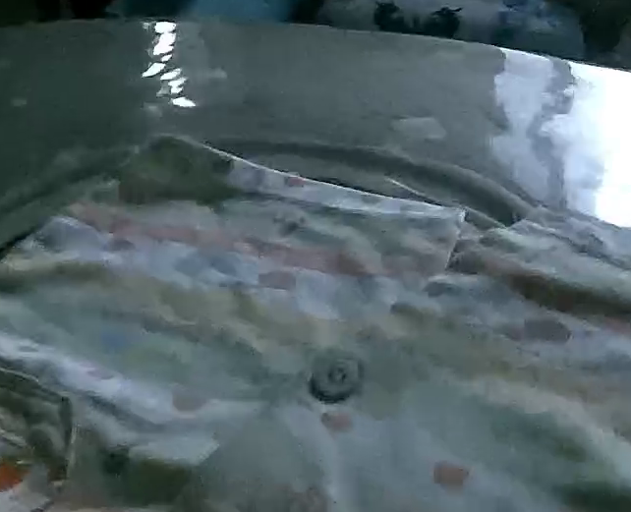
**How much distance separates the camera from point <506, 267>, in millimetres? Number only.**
235

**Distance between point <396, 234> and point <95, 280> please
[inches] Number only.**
4.4

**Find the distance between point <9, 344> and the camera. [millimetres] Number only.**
230

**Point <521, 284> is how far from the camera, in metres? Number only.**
0.230

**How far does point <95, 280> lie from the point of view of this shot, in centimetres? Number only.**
26.0

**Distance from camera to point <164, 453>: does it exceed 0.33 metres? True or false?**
False.

